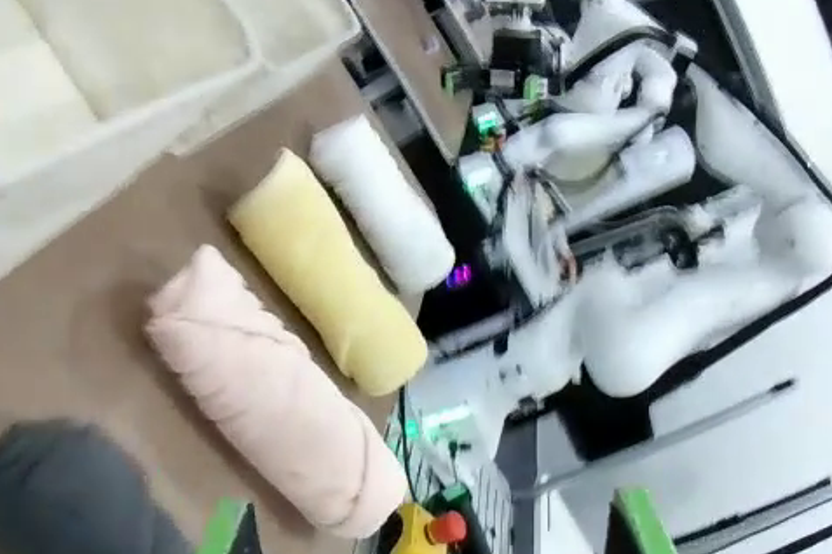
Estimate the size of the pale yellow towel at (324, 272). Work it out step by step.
Real span ≈ 20.9 cm
Edge pixels: (261, 183), (403, 384)
Apparent span = √((403 − 261)² + (384 − 183)²) = 246 px
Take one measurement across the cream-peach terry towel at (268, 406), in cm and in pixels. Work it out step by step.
Real span ≈ 7.4 cm
Edge pixels: (230, 441), (315, 364)
Apparent span = √((315 − 230)² + (441 − 364)²) = 115 px
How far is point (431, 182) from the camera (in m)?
1.845
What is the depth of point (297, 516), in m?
0.433
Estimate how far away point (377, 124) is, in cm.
96.4
